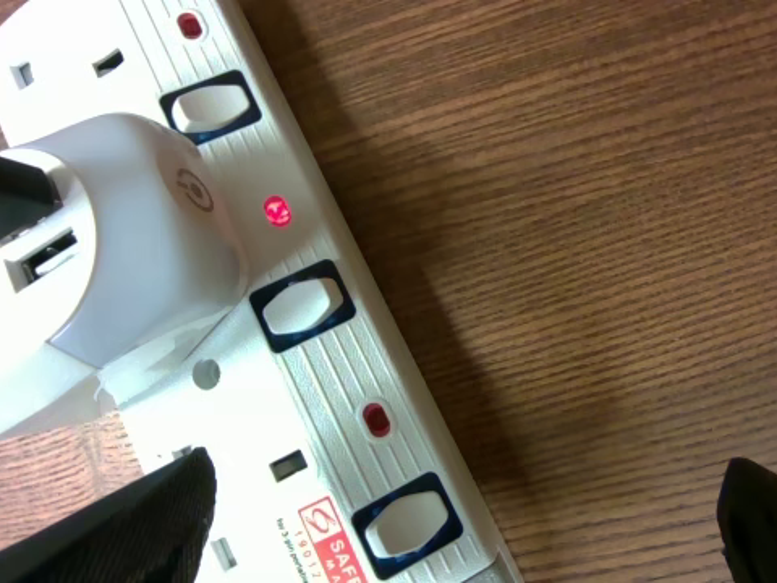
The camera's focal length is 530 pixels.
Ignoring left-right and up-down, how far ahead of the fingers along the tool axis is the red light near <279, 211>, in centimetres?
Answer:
5 centimetres
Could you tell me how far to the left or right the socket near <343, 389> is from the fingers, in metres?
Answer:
0.03 metres to the left
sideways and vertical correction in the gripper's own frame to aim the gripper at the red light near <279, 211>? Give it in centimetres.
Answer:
4 centimetres to the left / 4 centimetres up
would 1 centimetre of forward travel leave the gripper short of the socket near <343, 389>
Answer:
Yes
